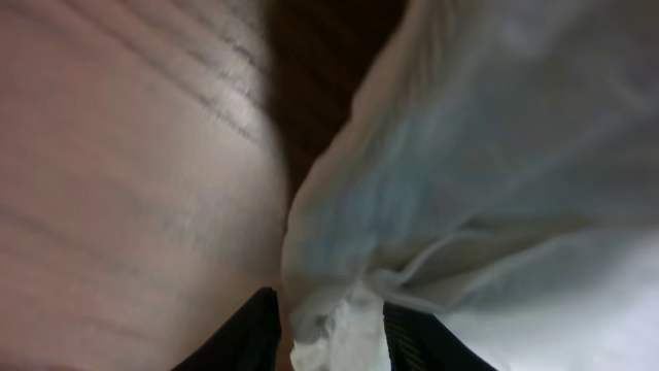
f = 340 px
How far to the left or right of where the gripper is pointing is the white cloth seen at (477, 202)?
A: right 4.0 centimeters B: left 4.0 centimeters
A
How far forward is the white cloth, measured from the fingertips along where the gripper points (cm)?
0.9 centimeters
Please tell me if, in the camera image, the end effector must shift up or down to be aimed at the white cloth.
A: up B: down
A
